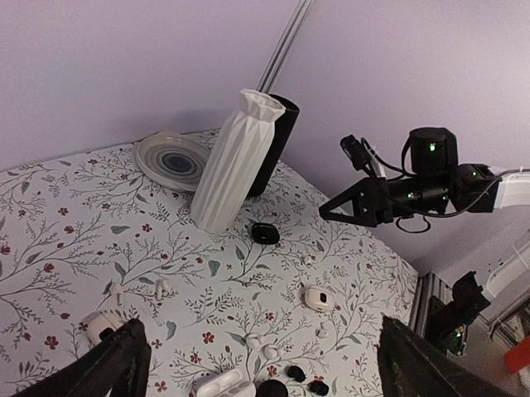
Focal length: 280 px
[request] Quick one: depth of the white vase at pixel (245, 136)? (in mm) Return JSON.
[reply] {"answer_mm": 379}
[request] Check whether the white vase lies right of the TCP. Return JSON.
[reply] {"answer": false}
